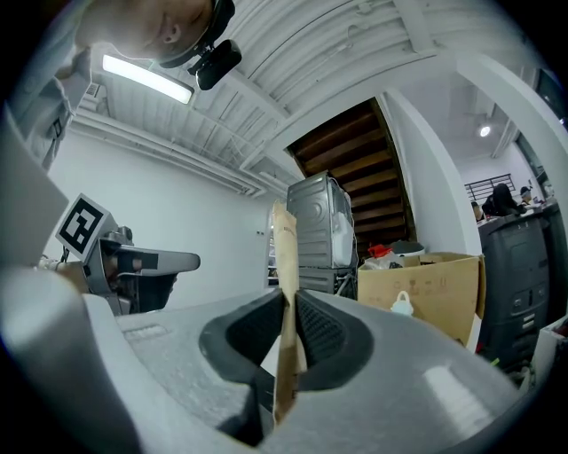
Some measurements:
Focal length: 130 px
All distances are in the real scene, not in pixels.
distance between the point at 337,187 and the point at 240,151: 1.73 metres
depth diff the point at 337,187 - the point at 327,219: 0.20 metres
3D distance between the point at 180,168 and the point at 410,193: 3.91 metres
the point at 240,151 distance from lens: 2.02 metres
the point at 239,171 depth from viewpoint: 2.44 metres
